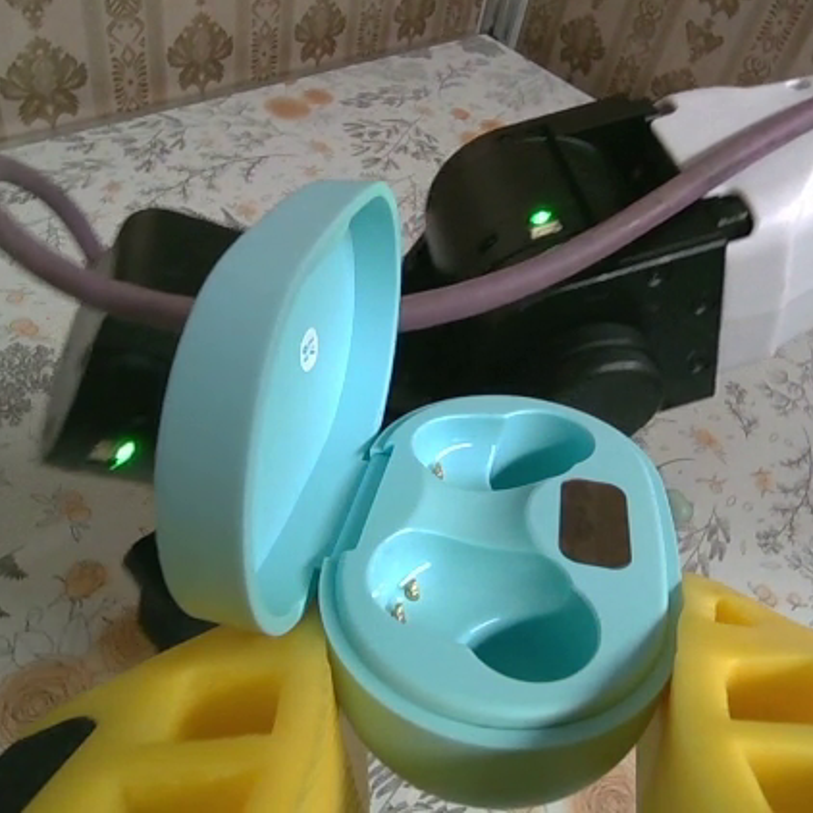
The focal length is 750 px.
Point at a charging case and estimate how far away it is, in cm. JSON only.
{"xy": [484, 553], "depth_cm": 8.4}
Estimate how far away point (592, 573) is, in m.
0.082
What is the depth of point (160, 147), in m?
0.603
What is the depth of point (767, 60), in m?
0.792
